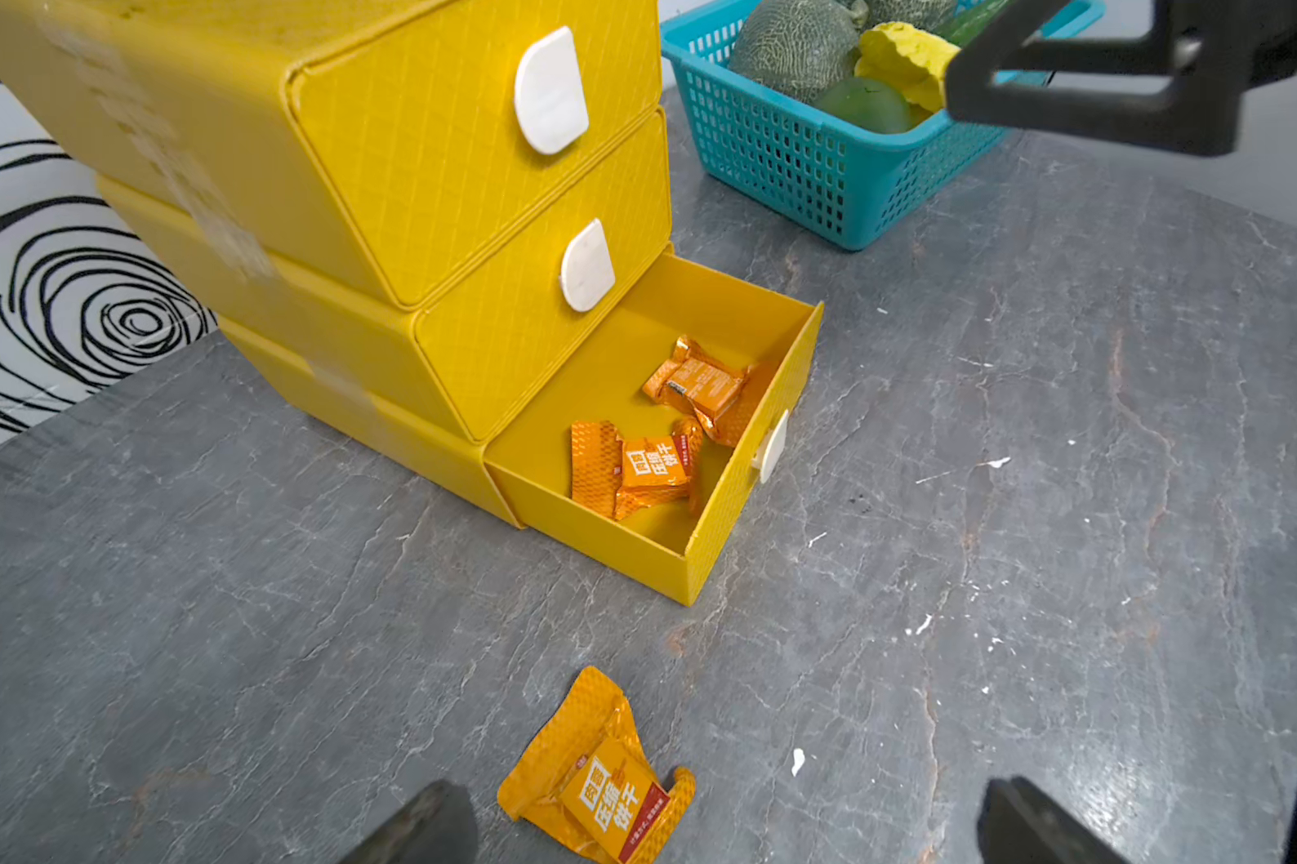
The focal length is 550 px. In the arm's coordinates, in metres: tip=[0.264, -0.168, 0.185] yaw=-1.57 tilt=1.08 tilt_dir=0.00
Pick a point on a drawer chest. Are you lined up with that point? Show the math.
Drawer chest: pixel (420, 168)
Spot straight below the gripper: (718, 861)
Error right in the picture ≈ -0.102 m
Error up in the picture ≈ 0.174 m
Picture right, in the arm's axes = (cos(yaw), sin(yaw)) = (cos(-1.57), sin(-1.57)) = (0.001, -1.000)
Picture up, in the arm's axes = (-sin(yaw), cos(yaw)) = (1.000, 0.001)
Move = error right × picture right + error up × picture up = -0.102 × (0.001, -1.000) + 0.174 × (1.000, 0.001) = (0.174, 0.102) m
Goal = tip + move = (0.264, -0.168) + (0.174, 0.102) = (0.438, -0.066) m
Length of the move = √(0.174² + 0.102²) = 0.202 m
Lined up (within 0.02 m)? 0.202 ≥ 0.02, so no
